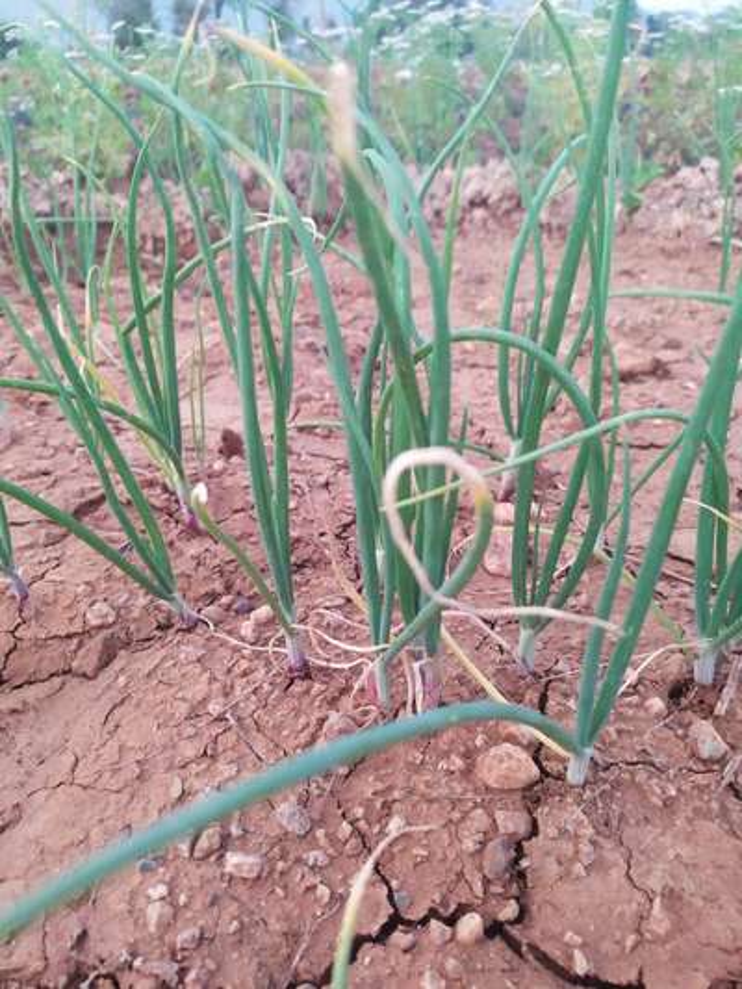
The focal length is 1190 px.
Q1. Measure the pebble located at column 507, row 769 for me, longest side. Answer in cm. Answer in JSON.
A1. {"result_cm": 2.9}

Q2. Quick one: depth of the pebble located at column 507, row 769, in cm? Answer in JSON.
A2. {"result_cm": 53.8}

